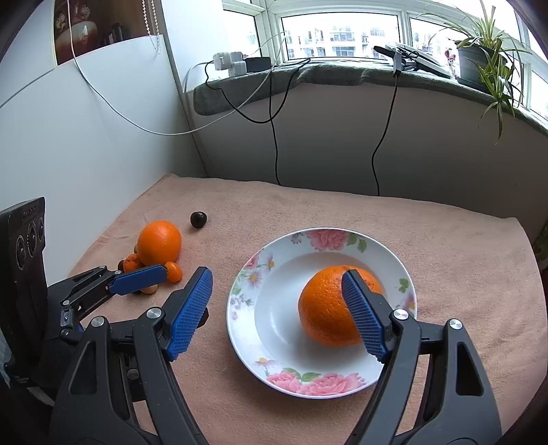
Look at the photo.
How far is point (x=297, y=377) from me, looking through this camera? Measure in millimetres. No need to be exact. Format: JSON
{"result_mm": 134}
what depth is point (x=276, y=249) at
Measure in millimetres. No need to be exact. Format: JSON
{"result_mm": 233}
Do you think point (x=252, y=359) or point (x=289, y=341) is closer to the camera? Format: JSON
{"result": "point (x=252, y=359)"}
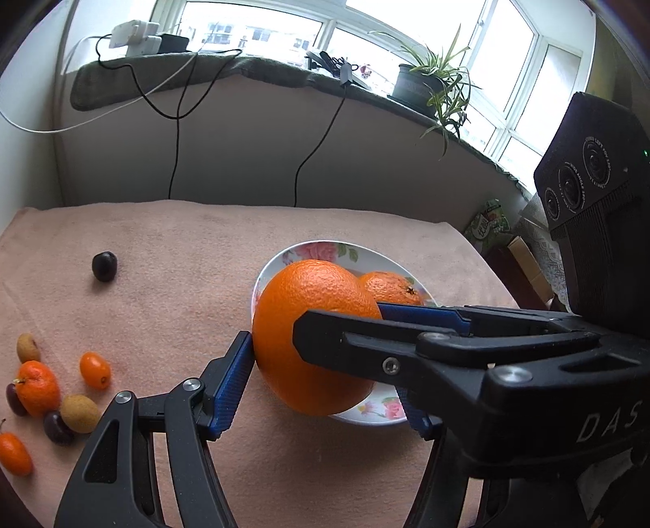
How far is the pink cloth at (x=170, y=260) from me, looking through this camera? Measure in millimetres. No need to be exact. Format: JSON
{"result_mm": 208}
what depth is point (x=487, y=404) at
Measure in millimetres. No need to be exact. Format: JSON
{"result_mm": 30}
Do you think point (x=135, y=191) or point (x=314, y=271) is closer to the camera? Format: JSON
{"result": "point (x=314, y=271)"}
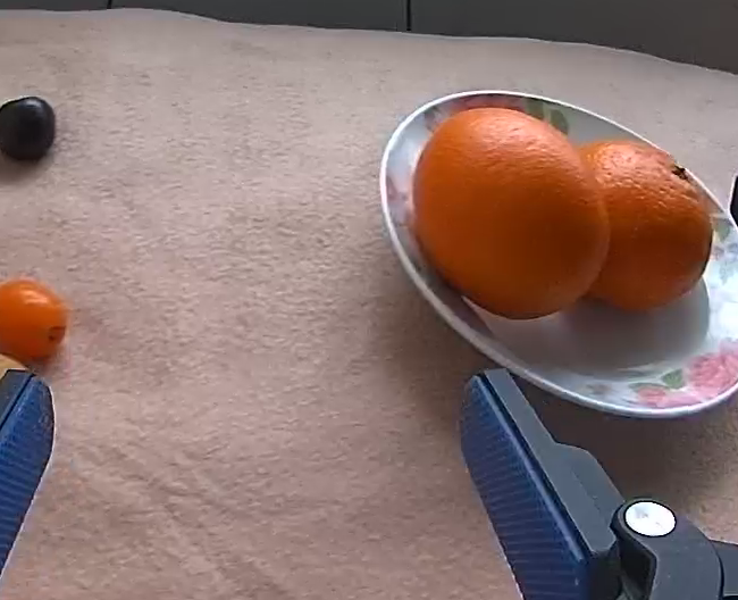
How far is the bare cloth at (x=226, y=578) from me, looking through this camera? Measure in millimetres. No need to be exact. Format: JSON
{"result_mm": 179}
what depth is point (x=112, y=232) at
Measure in millimetres. No need to be exact. Format: JSON
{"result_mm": 250}
Do you think point (x=265, y=460) or point (x=609, y=275) is closer to the camera? Format: JSON
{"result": "point (x=265, y=460)"}
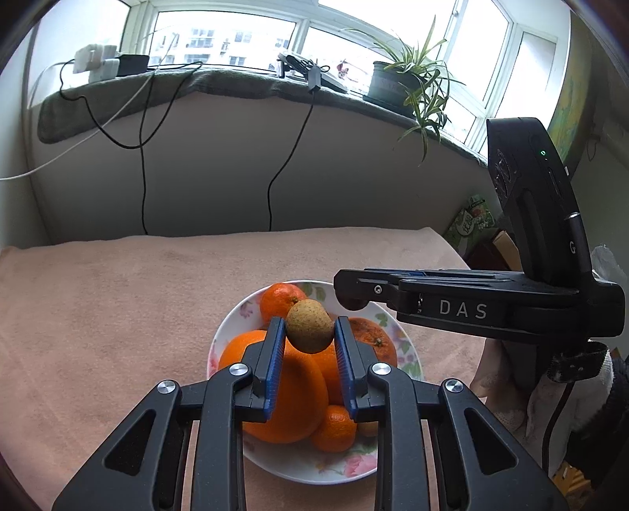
How far is the brown fruit at (x=309, y=325) from me, looking through this camera? Measure in millimetres. No need to be exact. Format: JSON
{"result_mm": 114}
what depth is the plate at (x=252, y=452) at
Measure in millimetres. No need to be exact. Format: JSON
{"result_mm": 114}
Do you think point (x=133, y=100) or point (x=169, y=349) is closer to the camera? Format: JSON
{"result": "point (x=169, y=349)"}
